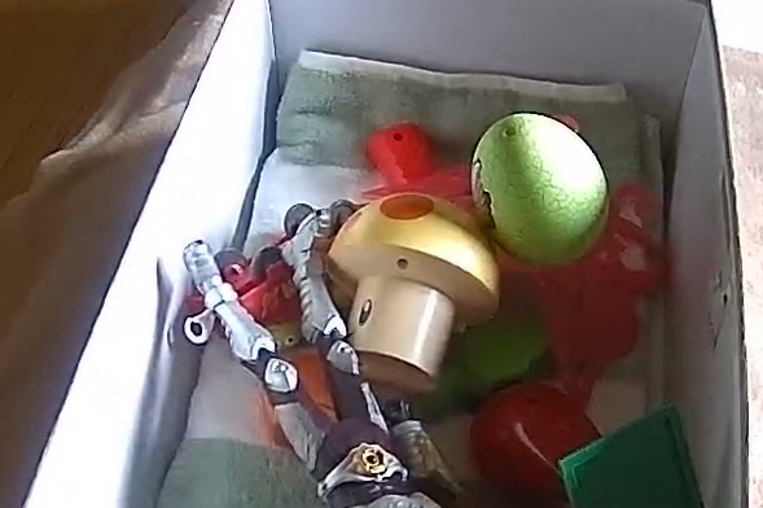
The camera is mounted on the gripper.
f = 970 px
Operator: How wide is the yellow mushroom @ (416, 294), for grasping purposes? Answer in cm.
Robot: 5.5 cm
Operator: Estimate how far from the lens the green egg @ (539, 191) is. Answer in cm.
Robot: 31.5 cm
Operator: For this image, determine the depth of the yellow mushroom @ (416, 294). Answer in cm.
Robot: 34.0 cm
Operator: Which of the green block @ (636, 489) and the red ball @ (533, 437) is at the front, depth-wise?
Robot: the green block
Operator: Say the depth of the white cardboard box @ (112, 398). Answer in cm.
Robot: 31.3 cm
